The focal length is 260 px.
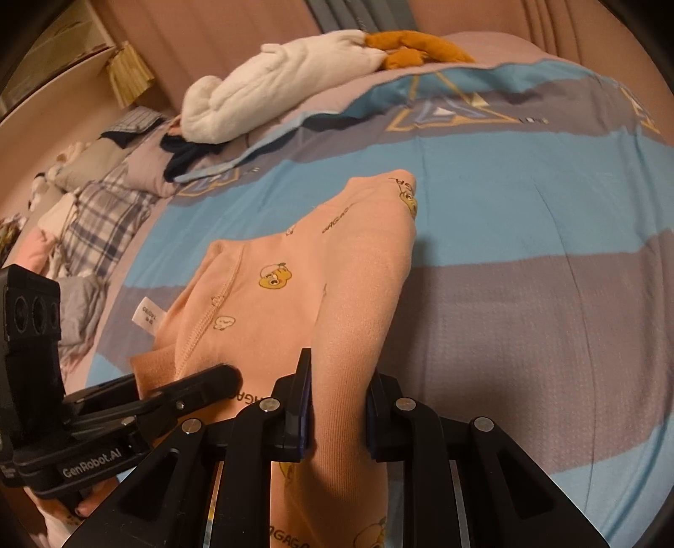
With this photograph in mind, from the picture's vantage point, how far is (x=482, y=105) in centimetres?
35.0

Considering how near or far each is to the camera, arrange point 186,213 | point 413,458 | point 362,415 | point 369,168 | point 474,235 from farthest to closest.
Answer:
point 186,213 > point 369,168 > point 474,235 > point 362,415 > point 413,458

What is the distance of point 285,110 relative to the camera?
0.506 metres

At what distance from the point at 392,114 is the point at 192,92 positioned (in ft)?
1.688

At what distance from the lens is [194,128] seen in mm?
496

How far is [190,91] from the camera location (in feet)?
1.499

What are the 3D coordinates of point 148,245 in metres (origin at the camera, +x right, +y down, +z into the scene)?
(-0.455, -0.109, 0.506)

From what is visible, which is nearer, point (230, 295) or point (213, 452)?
point (213, 452)

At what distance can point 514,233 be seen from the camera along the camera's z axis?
0.630ft

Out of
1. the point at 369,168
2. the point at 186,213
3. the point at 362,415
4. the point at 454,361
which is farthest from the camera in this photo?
the point at 186,213

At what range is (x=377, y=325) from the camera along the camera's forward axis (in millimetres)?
100

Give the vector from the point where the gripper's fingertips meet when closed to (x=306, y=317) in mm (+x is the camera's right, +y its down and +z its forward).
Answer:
(-19, -20, 28)

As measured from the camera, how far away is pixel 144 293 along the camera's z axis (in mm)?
406

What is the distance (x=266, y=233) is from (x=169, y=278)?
0.215 meters

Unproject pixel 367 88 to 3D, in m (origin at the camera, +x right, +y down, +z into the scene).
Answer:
(0.061, -0.397, 0.399)

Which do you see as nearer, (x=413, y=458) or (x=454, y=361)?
(x=413, y=458)

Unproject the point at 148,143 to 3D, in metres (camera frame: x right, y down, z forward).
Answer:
(-0.760, -0.591, 0.718)

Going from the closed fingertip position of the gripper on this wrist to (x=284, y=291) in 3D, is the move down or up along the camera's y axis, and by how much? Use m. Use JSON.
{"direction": "up", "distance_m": 0.035}

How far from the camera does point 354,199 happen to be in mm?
156

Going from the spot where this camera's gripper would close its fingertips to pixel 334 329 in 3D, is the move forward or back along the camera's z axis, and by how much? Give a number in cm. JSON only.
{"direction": "back", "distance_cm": 3.0}

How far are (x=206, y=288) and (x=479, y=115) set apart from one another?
48.8cm

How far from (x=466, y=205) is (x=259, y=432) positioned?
0.858 feet

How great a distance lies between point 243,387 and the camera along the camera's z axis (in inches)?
5.39

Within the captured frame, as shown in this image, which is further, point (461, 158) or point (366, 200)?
point (461, 158)

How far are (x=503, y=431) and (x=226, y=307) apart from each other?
166 millimetres

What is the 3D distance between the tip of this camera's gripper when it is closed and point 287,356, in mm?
33

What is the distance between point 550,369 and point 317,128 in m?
0.550
